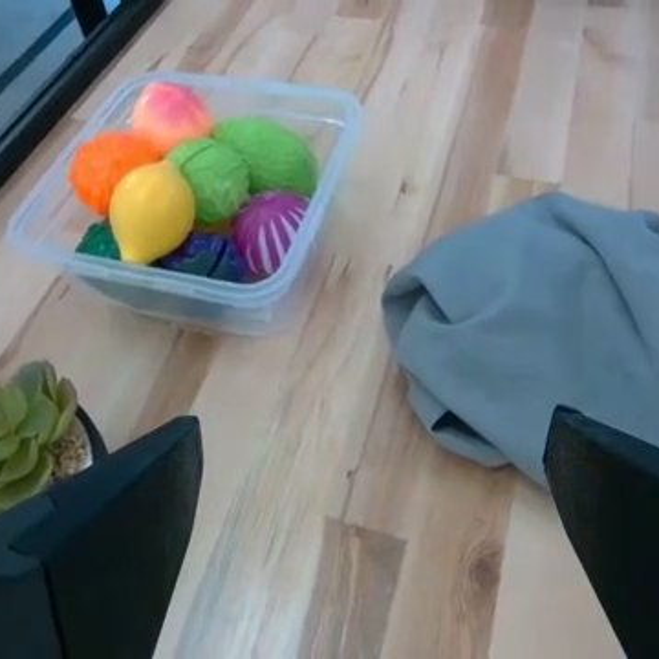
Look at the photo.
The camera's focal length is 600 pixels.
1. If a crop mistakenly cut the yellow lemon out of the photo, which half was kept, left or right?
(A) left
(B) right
(B)
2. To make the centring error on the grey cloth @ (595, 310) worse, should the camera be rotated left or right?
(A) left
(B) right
(A)
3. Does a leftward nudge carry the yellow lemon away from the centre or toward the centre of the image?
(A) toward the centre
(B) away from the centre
(B)
